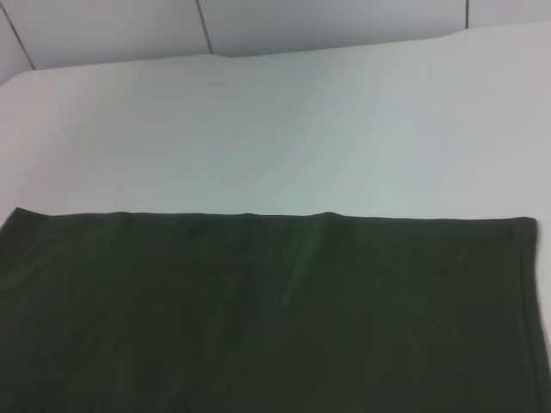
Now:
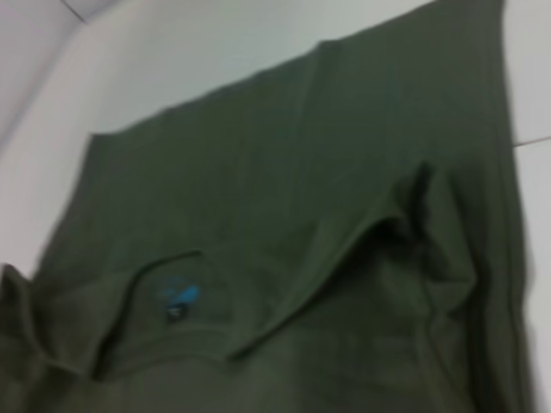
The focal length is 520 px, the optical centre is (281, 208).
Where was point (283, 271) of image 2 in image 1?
out of view
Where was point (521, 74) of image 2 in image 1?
out of view
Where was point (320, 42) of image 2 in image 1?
[328, 214]
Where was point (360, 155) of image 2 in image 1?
[369, 374]
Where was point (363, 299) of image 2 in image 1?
out of view
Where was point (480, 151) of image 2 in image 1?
out of view
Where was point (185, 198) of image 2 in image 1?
[127, 344]
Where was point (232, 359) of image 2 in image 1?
out of view
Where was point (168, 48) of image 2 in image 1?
[138, 143]
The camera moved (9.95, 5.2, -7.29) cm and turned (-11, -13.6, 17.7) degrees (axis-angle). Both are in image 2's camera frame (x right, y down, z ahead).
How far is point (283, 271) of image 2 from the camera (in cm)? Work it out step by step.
Match in image 1: out of view, so can't triangulate
Estimated depth: about 38.6 cm
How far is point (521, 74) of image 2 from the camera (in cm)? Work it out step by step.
Match in image 1: out of view, so can't triangulate
Estimated depth: about 36.8 cm
